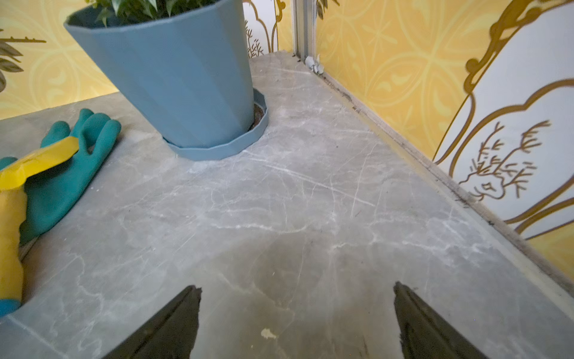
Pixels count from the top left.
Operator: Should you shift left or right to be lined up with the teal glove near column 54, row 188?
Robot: Left
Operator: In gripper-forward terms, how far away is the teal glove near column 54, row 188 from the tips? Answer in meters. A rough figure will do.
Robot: 0.12 meters
